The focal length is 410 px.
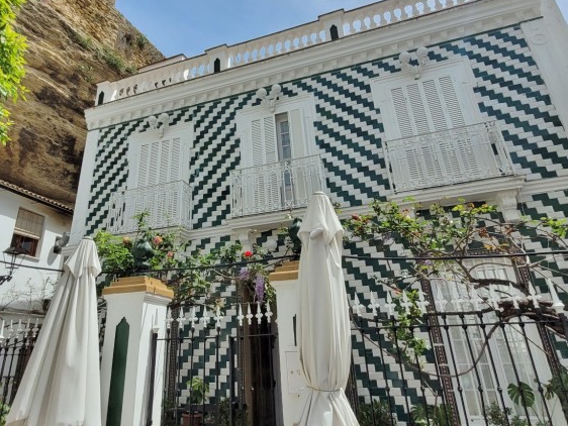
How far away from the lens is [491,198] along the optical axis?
7731mm

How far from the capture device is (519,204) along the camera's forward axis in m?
7.67

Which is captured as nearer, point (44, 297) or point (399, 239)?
point (399, 239)

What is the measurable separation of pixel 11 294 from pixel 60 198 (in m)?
3.38

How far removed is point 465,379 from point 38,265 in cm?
1152

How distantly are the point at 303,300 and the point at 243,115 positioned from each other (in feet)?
24.1

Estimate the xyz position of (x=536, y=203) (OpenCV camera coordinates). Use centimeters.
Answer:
(433, -25, 761)

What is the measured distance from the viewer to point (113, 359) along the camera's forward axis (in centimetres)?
437

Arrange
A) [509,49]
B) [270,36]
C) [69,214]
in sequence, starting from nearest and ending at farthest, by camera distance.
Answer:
[509,49]
[270,36]
[69,214]

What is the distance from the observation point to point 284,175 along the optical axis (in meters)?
9.11

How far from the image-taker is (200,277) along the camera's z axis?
8351mm

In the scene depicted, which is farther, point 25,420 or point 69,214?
point 69,214

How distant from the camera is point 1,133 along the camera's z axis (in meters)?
4.64

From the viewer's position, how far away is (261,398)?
7677mm

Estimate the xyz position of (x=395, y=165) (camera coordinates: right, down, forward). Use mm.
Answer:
(2198, -1041, 8440)

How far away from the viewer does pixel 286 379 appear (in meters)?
4.04

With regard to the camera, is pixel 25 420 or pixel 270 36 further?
pixel 270 36

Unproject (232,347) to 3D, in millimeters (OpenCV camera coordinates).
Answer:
(-553, 1333, 4290)

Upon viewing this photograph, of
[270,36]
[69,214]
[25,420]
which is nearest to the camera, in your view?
[25,420]

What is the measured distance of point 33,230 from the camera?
12359mm

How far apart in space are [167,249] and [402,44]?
22.9ft

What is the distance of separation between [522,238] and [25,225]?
42.5ft

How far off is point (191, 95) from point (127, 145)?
2.34 m
